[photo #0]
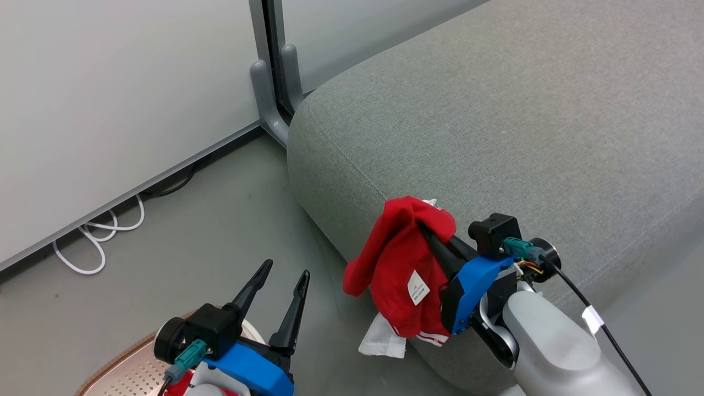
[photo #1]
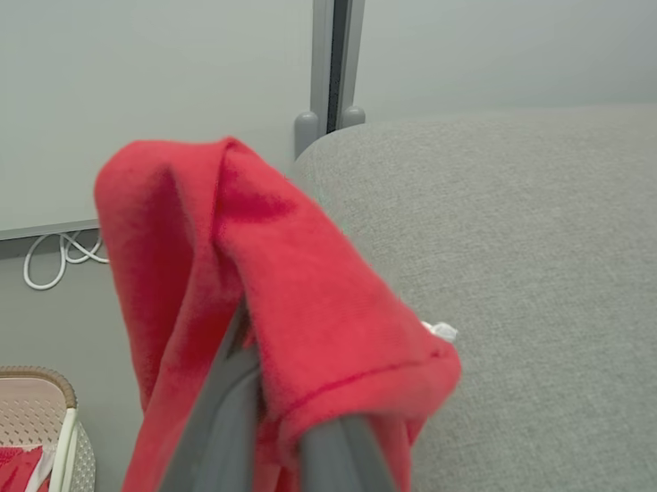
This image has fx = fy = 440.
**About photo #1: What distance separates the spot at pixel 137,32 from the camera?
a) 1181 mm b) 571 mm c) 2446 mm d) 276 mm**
b

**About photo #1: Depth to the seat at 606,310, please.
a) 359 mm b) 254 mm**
b

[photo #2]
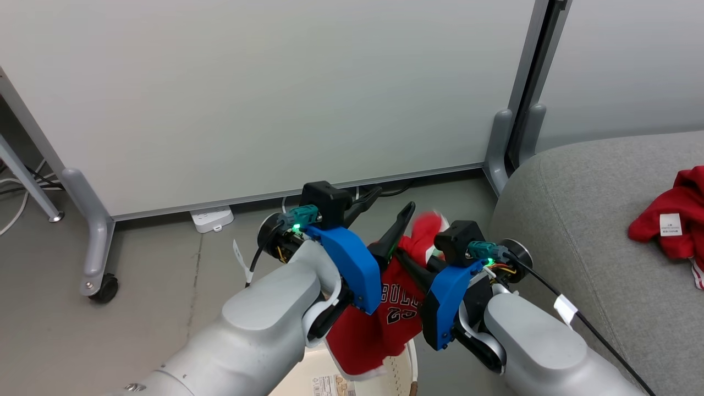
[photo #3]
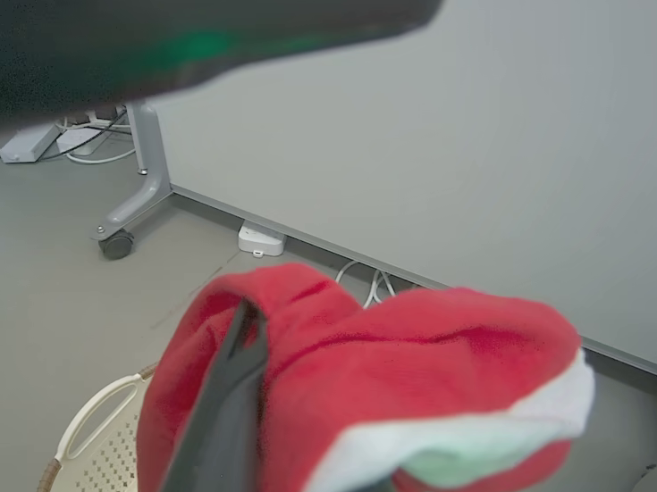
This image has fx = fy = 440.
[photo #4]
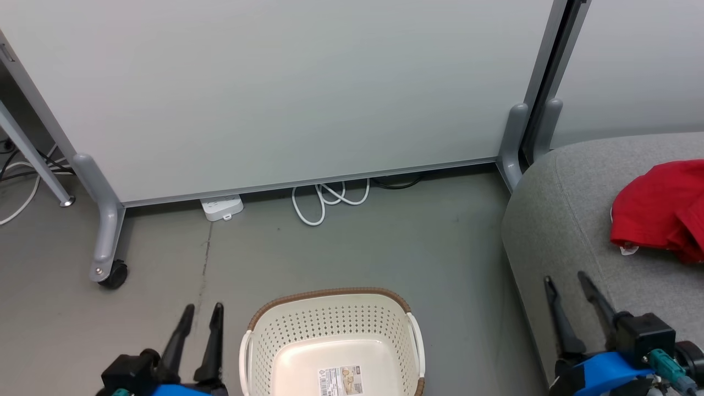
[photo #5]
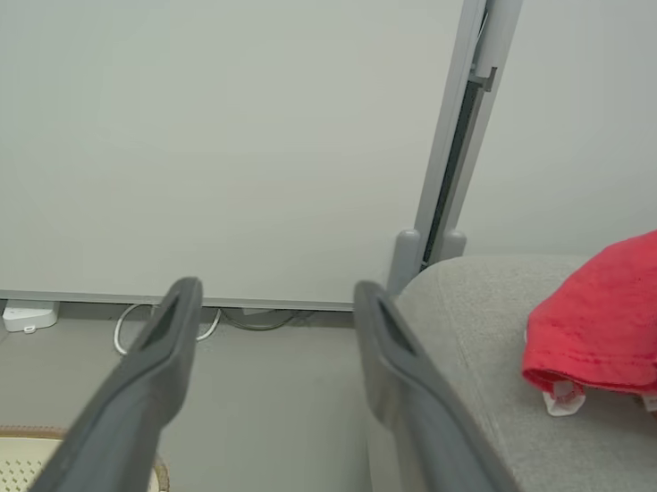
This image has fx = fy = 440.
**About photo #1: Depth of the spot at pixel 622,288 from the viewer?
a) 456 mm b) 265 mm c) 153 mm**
b

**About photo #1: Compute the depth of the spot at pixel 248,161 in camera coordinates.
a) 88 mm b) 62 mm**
a

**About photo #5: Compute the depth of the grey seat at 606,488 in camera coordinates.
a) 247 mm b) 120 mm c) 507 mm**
a

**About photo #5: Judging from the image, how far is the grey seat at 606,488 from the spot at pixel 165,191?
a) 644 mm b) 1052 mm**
a

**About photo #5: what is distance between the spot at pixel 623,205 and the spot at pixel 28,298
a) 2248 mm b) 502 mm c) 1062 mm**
c

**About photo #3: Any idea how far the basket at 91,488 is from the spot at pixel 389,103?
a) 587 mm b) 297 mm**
a

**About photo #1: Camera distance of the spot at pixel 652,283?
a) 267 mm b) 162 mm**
a

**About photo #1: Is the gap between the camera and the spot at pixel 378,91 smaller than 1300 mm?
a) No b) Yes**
b

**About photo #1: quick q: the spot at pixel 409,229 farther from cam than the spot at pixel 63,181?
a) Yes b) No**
b

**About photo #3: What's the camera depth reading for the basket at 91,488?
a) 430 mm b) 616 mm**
a

